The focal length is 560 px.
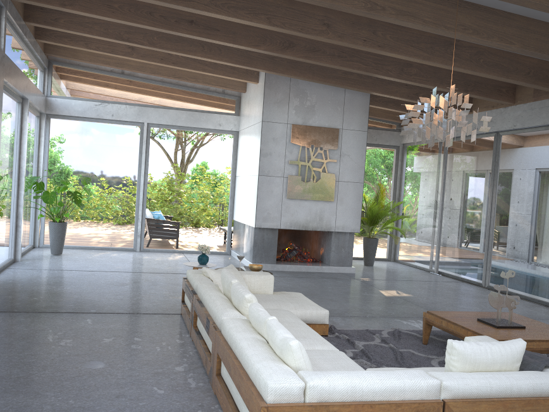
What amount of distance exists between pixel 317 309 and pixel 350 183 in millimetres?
5163

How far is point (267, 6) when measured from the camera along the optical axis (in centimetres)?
698

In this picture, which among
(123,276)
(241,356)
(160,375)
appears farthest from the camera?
(123,276)

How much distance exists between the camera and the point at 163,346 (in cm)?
497

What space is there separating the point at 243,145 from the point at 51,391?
325 inches

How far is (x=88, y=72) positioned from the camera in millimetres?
11283

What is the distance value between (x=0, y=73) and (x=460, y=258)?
8394 millimetres

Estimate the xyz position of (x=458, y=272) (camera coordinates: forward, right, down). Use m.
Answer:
(10.81, 3.52, 1.27)

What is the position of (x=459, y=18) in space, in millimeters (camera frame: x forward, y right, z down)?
(6361, 2070, -2103)

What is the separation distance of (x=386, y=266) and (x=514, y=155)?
12.3ft

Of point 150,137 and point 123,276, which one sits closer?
point 123,276

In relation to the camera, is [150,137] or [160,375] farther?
[150,137]

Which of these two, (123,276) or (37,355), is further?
(123,276)

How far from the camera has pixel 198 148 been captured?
39.1 ft

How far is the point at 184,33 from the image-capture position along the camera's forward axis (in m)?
7.88

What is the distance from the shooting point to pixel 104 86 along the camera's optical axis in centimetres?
1137

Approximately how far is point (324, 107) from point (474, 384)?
7849mm

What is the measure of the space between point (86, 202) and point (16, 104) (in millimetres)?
2997

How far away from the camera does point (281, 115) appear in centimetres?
1015

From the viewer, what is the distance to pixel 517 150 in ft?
31.0

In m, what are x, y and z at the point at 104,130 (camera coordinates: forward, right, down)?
(11.41, -3.48, -1.54)

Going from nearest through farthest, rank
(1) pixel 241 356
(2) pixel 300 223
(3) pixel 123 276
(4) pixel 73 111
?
(1) pixel 241 356 < (3) pixel 123 276 < (2) pixel 300 223 < (4) pixel 73 111

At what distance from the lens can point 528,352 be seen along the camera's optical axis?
11.8 feet
